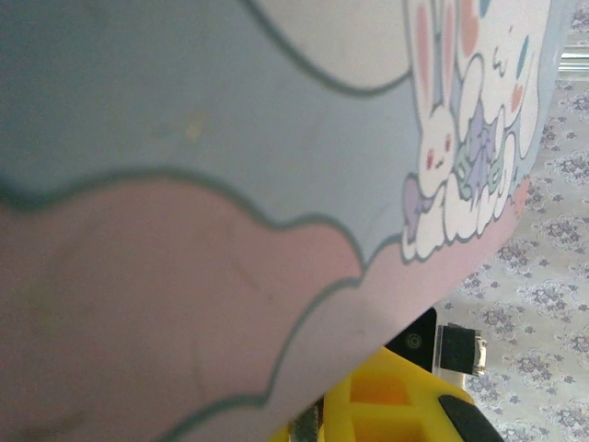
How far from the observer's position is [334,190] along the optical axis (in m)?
0.056

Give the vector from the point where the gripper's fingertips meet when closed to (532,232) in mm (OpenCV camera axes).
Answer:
(406, -16, 531)

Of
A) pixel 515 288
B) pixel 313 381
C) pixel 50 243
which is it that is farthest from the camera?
pixel 515 288

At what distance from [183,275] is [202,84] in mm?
24

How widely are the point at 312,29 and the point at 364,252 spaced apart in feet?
0.115

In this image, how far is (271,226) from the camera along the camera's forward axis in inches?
1.97

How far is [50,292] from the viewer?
0.036 m

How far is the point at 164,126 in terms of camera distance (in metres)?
0.042

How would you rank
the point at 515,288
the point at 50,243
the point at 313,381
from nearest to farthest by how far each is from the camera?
the point at 50,243 < the point at 313,381 < the point at 515,288

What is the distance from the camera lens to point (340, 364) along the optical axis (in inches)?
2.46

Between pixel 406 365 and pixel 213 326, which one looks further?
pixel 406 365

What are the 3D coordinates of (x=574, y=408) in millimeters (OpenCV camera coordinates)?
(427, 289, 554)

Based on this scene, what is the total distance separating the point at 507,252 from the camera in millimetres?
632

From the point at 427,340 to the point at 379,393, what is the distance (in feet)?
0.457

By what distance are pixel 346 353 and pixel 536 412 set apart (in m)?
0.688

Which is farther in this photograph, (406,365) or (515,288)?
(515,288)

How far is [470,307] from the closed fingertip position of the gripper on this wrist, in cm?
63.3

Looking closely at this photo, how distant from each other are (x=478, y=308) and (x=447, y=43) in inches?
26.01

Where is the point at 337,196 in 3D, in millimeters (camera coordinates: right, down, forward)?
(6, -4, 56)

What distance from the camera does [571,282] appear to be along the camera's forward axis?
1.929 ft

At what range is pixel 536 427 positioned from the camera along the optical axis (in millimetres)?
566

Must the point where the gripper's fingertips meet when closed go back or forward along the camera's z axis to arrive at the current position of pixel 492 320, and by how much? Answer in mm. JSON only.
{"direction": "forward", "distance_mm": 525}

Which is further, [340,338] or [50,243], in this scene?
[340,338]

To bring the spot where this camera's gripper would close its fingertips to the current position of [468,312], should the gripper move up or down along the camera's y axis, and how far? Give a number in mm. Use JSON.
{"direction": "down", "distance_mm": 126}

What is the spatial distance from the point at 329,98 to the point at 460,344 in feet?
0.591

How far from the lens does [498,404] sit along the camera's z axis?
0.590 metres

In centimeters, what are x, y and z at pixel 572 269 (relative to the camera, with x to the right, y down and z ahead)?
(45.4, 7.9, 59.1)
